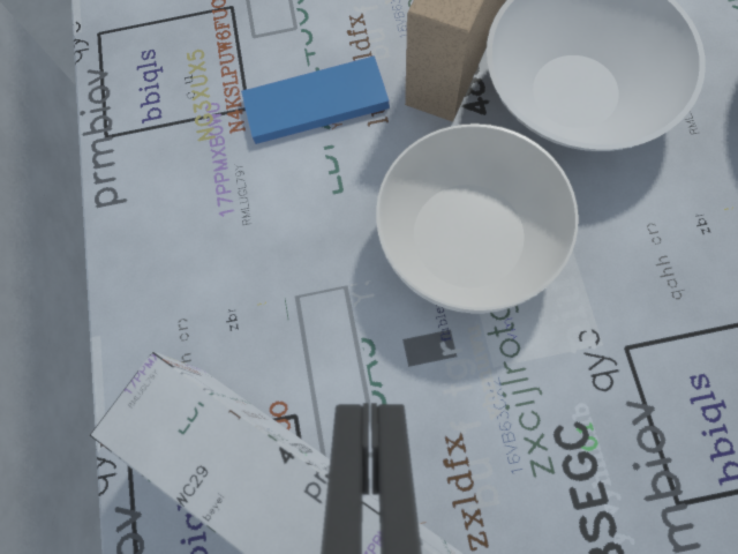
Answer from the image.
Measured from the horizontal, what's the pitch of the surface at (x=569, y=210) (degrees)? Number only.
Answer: 82
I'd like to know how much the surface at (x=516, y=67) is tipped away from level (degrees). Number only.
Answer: 43
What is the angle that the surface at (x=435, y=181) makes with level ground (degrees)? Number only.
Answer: 38
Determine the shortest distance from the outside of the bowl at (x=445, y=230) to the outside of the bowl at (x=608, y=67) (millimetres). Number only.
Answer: 6
